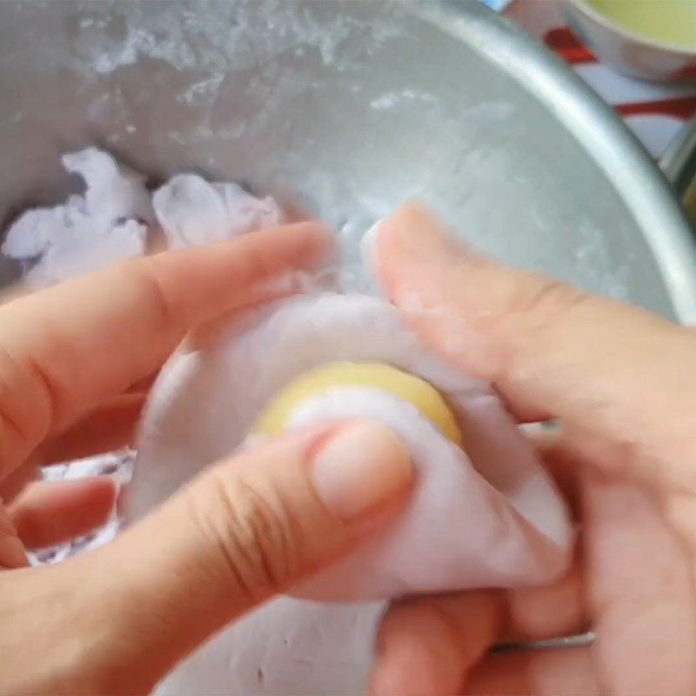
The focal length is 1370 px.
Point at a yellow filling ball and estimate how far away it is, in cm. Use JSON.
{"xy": [358, 379], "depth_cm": 22.7}
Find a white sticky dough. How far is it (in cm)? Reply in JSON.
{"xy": [210, 210], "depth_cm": 32.5}
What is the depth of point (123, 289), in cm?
25.0
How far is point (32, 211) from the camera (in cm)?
33.1
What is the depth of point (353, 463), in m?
0.21
